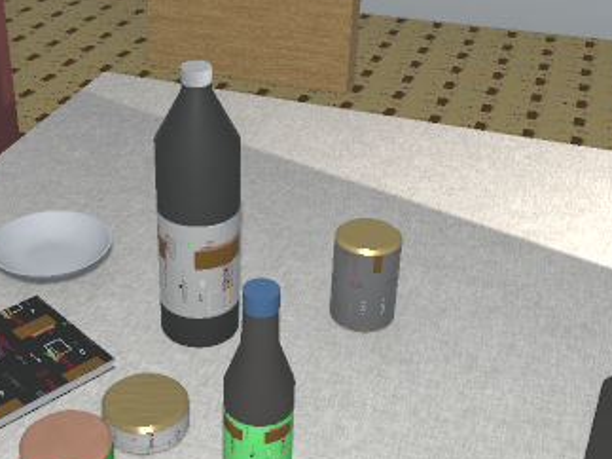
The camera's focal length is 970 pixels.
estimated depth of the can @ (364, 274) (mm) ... 1051
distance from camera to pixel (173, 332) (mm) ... 1060
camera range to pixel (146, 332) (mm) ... 1077
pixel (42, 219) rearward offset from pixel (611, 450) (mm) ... 282
